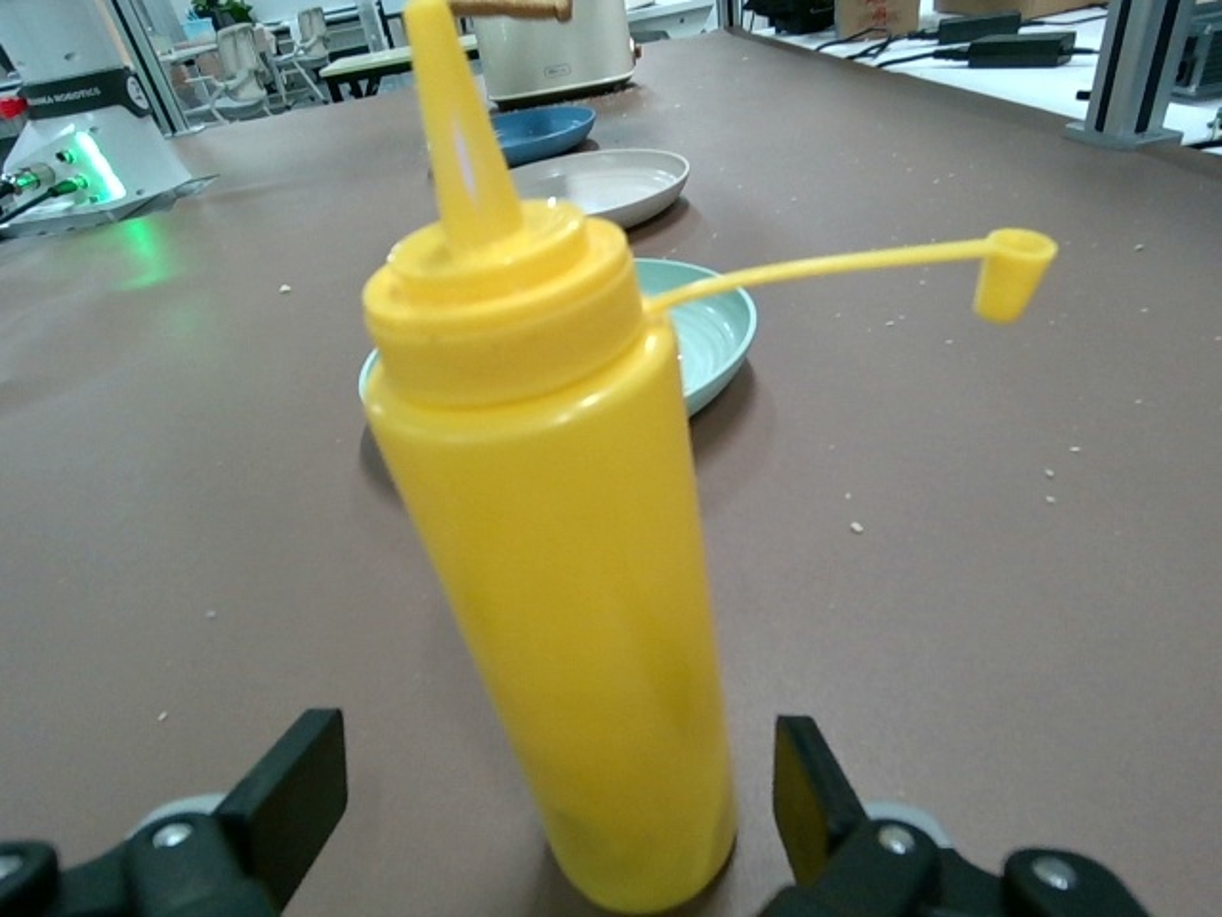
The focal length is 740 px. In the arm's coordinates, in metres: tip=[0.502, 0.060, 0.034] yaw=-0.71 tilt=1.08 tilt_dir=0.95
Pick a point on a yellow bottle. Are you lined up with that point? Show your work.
Yellow bottle: pixel (564, 574)
Going straight down, the gripper lands at: (567, 730)
Error right in the image ≈ 0.013 m
Error up in the image ≈ -0.022 m (measured in the arm's xy plane; from this camera angle, the point appears above the landing spot)
Image right, in the arm's axes = (cos(yaw), sin(yaw)) = (cos(-0.71), sin(-0.71)) = (0.758, -0.652)
Image up, in the arm's axes = (-sin(yaw), cos(yaw)) = (0.652, 0.758)
Move = error right × image right + error up × image up = 0.013 × (0.758, -0.652) + (-0.022) × (0.652, 0.758) = (-0.004, -0.025) m
Target = tip + move = (0.502, 0.060) + (-0.004, -0.025) = (0.498, 0.035) m
Length of the move = √((-0.004)² + (-0.025)²) = 0.025 m
Lined up (within 0.02 m)? 0.025 ≥ 0.02, so no
